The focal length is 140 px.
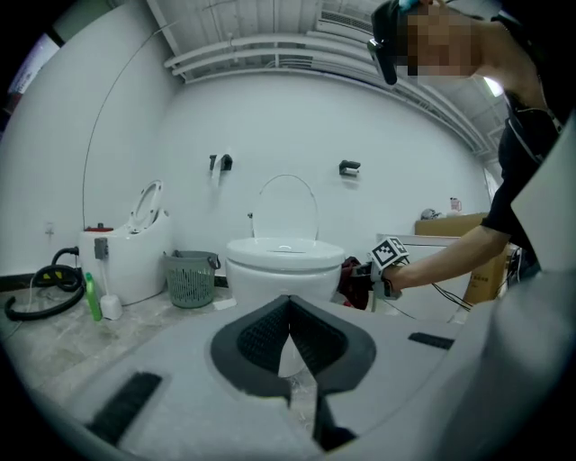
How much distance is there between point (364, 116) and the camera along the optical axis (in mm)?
1191

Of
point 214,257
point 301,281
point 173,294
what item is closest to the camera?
point 301,281

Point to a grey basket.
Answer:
(189, 277)

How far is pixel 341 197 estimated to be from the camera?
112.0 centimetres

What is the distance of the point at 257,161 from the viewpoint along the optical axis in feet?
3.640

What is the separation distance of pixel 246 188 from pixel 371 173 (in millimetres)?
1166

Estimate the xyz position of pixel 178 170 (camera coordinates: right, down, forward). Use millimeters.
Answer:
(-1081, -574, 1080)

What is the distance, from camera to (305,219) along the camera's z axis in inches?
28.93

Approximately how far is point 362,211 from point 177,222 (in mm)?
1672

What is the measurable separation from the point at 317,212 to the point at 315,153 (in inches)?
28.18

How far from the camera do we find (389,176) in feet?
3.778

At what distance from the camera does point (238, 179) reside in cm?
109.6

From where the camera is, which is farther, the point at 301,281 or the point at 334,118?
the point at 334,118

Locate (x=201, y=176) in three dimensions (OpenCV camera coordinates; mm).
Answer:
(-794, -473, 1085)

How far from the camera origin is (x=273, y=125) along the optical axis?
1135mm

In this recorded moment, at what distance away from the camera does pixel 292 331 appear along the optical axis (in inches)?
3.58

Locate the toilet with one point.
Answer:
(283, 264)

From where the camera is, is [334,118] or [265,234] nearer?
[265,234]

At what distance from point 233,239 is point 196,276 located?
44.3cm
